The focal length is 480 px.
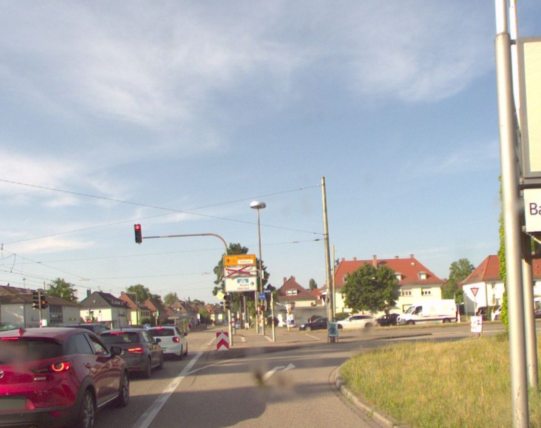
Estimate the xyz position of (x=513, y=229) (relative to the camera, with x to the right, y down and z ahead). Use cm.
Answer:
(262, 18, 522)

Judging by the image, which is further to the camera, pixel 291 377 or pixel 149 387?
pixel 291 377

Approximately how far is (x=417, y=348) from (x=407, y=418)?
39.7 feet

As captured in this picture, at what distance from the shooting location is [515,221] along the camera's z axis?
5347mm

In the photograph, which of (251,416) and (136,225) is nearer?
(251,416)

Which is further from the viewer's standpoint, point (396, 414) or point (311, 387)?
point (311, 387)

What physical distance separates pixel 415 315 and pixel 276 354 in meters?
29.7

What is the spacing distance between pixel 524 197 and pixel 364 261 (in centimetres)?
6701

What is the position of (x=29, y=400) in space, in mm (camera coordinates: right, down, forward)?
(-2943, 2219, 5491)

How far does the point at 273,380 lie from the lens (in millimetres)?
11695

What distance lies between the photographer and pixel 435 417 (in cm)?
570

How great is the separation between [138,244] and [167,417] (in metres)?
23.2

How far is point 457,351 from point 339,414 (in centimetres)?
1002

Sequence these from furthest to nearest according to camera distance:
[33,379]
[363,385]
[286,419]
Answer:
[363,385], [286,419], [33,379]

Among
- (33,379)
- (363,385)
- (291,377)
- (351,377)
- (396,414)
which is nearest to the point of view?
(33,379)

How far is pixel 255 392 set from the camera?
9783 millimetres

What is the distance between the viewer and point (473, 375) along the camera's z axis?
9524 mm

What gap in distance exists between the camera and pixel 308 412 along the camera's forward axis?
732 centimetres

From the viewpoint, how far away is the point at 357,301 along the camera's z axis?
224ft

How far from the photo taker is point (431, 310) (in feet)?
152

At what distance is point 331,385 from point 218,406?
334 cm

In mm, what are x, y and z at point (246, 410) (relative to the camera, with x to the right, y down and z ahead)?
(-410, 3296, 7725)

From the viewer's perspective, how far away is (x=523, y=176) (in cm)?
540
